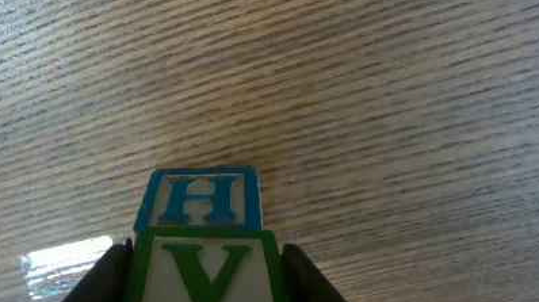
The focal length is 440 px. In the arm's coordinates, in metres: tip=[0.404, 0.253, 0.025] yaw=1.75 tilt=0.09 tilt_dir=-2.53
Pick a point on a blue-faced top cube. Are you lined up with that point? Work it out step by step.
Blue-faced top cube: at (197, 198)
Where the gripper would land: (210, 182)
Error right in the picture ≈ -0.003 m
Error up in the picture ≈ 0.006 m (measured parallel to the ground, though from here the point appears below the landing spot)
Picture right, in the arm's axes = (cos(yaw), sin(yaw)) = (cos(1.75), sin(1.75)) = (-0.178, 0.984)
Picture up, in the arm's axes = (-sin(yaw), cos(yaw)) = (-0.984, -0.178)
Move = error right * picture right + error up * picture up = -0.003 * (-0.178, 0.984) + 0.006 * (-0.984, -0.178) = (-0.005, -0.004) m
Target = tip + move = (0.404, 0.253) + (-0.005, -0.004) = (0.399, 0.249) m
Distance to move = sqrt((-0.005)^2 + (-0.004)^2) = 0.006 m
Lined up (within 0.02 m)? 0.006 < 0.02, so yes
